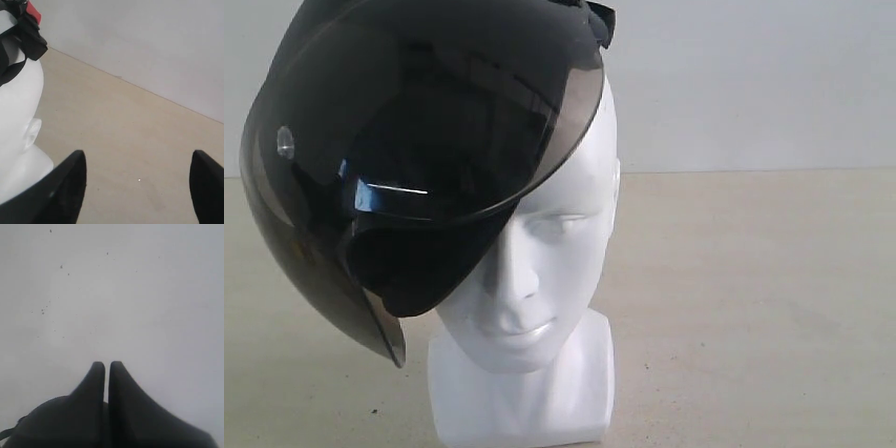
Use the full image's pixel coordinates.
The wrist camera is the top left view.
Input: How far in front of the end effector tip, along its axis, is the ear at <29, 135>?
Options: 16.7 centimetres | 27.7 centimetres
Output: 16.7 centimetres
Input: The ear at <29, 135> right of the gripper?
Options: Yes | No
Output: No
